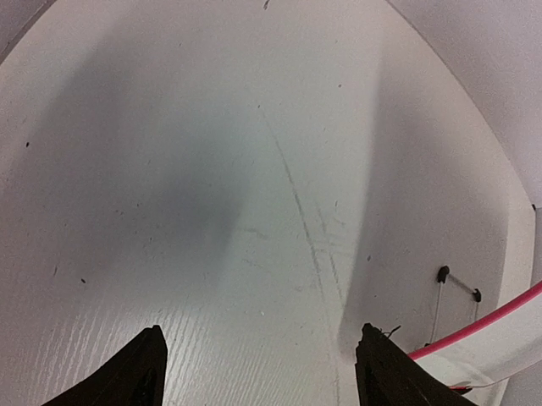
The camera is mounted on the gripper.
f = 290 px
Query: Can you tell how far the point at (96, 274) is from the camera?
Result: 6.0 in.
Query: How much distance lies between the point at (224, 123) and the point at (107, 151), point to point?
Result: 3.3 in.
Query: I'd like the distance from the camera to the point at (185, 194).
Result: 7.3 in.
